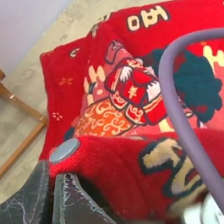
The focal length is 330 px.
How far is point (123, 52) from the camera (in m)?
0.556
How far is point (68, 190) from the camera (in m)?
0.104
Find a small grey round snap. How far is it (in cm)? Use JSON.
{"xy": [63, 150], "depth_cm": 13.2}
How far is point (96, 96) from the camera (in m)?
0.568
